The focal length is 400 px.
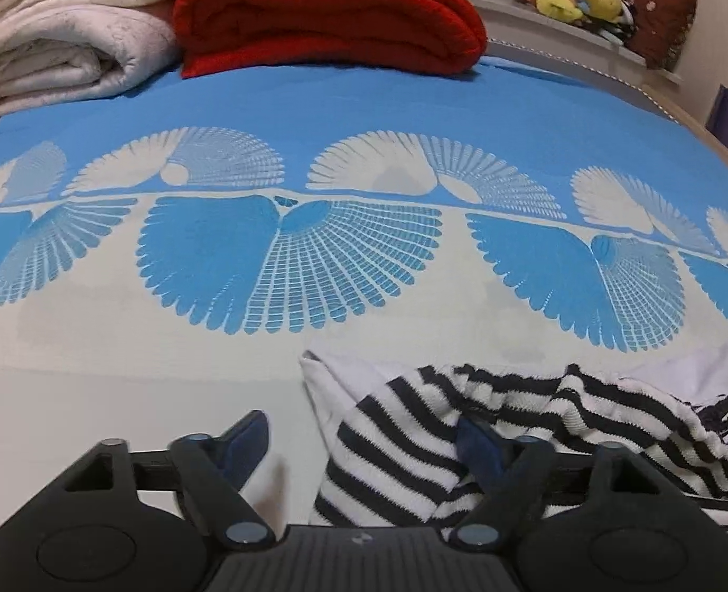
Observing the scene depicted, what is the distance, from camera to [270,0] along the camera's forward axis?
19.33 inches

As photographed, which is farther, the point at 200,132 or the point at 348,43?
the point at 348,43

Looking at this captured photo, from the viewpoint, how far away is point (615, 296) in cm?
29.0

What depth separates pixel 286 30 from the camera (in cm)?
55.5

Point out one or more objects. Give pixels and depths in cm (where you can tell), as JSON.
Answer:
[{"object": "folded red blanket", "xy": [328, 18], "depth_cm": 53.6}, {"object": "black-and-white striped garment", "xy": [560, 409]}, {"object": "folded white blanket", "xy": [59, 39]}]

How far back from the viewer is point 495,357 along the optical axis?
0.232 m

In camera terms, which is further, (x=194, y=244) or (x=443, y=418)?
(x=194, y=244)

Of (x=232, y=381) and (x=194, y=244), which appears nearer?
(x=232, y=381)

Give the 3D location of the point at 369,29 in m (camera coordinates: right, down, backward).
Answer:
(0.009, -0.456, -0.559)

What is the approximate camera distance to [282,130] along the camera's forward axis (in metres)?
0.428

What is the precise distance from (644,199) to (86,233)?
0.650 metres

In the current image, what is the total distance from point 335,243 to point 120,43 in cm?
58.4

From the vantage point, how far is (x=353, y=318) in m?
0.248

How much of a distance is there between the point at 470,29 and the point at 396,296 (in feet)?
1.921

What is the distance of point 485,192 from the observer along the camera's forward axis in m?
0.369

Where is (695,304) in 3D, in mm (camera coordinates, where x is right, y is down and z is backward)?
(338, 2, -294)

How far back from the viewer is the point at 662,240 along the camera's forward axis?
1.190ft

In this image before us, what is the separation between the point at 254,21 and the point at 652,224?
26.32 inches
